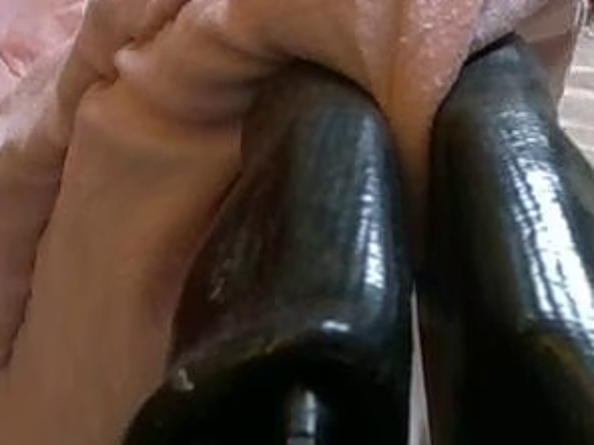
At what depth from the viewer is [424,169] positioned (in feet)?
0.232

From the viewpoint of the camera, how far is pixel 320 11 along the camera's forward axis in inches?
2.99

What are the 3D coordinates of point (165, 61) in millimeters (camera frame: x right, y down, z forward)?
(-17, -21, 103)

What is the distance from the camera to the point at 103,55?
4.67 inches

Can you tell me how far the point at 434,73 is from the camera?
7.0 cm

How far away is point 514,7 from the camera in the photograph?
0.080m

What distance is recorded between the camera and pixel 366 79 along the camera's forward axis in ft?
0.236

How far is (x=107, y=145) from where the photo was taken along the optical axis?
118 millimetres

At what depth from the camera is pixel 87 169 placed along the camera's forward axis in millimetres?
123

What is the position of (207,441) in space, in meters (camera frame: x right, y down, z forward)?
(-0.008, 0.020, 0.076)

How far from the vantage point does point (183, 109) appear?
0.105 m
